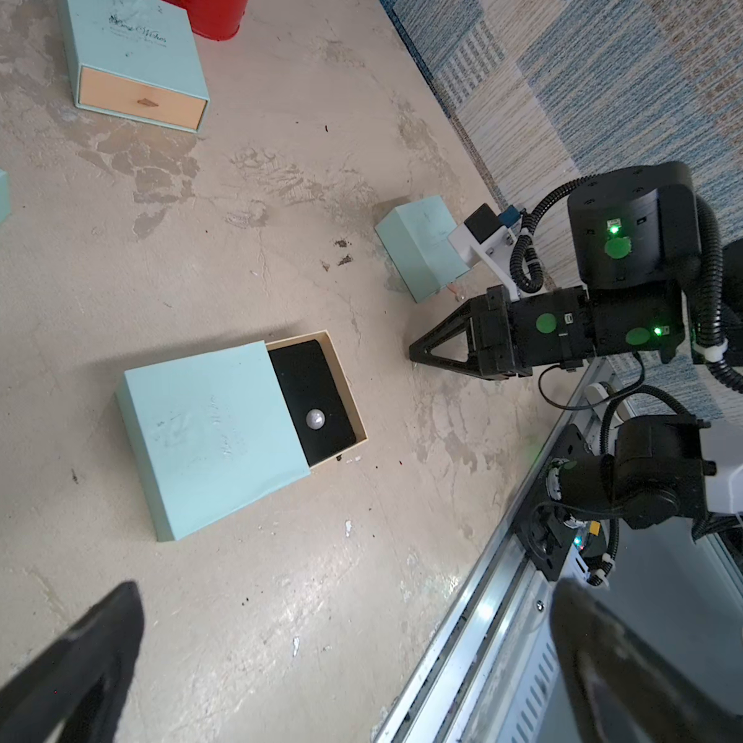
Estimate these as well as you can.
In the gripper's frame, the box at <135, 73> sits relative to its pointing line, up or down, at 12.6 cm up.
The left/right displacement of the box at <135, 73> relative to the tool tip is 15.4 cm left.
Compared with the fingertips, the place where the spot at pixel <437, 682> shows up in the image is lower.
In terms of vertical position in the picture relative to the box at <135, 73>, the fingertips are further down.
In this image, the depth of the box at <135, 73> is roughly 30.0 cm.
